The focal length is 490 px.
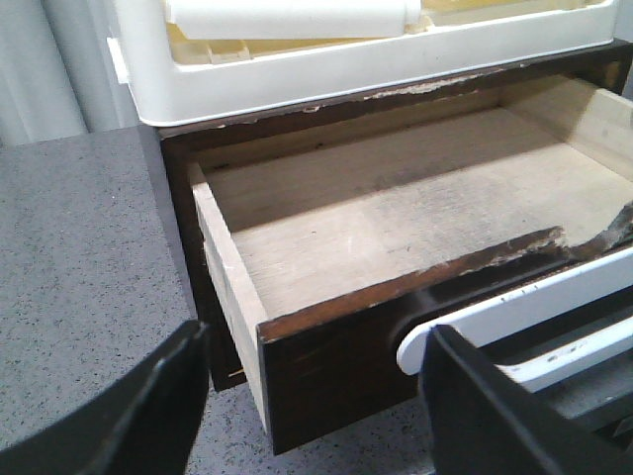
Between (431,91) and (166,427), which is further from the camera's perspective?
(431,91)

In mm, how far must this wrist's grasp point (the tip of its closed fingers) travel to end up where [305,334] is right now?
56

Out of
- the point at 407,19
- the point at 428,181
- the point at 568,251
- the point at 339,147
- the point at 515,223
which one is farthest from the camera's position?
the point at 339,147

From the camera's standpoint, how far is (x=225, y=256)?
220mm

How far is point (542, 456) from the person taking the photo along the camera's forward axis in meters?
0.07

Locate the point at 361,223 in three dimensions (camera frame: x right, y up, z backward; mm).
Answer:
(29, -4, -320)

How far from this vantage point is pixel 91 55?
68.3cm

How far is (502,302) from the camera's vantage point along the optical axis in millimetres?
203

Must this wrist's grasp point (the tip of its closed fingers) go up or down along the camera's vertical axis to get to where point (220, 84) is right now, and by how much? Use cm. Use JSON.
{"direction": "up", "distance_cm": 10.1}

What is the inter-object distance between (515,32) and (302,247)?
7.51 inches

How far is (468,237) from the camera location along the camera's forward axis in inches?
12.10

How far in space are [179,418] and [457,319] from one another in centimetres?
13.3

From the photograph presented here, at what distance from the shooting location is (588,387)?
361 millimetres

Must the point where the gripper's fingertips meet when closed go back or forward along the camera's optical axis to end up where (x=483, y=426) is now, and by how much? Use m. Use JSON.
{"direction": "back", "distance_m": 0.035}

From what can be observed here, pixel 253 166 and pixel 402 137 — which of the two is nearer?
pixel 253 166

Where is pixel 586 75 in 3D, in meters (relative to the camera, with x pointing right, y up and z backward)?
(0.207, 0.110, -0.380)

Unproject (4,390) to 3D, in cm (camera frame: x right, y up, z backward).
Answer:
(-23.5, -13.0, -37.0)

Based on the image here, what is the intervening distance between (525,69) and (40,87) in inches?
24.52

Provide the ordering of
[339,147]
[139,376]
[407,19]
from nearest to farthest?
[139,376], [407,19], [339,147]

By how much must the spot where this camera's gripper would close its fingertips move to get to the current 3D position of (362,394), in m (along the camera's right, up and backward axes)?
(0.019, -0.041, -0.090)

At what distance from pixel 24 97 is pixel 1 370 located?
0.43 meters

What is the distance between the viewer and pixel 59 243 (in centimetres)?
51.1

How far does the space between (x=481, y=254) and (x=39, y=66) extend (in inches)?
26.20

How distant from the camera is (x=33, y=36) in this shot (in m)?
0.63

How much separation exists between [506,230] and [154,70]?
0.23 meters

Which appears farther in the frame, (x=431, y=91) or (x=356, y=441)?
(x=356, y=441)

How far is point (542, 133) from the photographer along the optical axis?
41.7cm
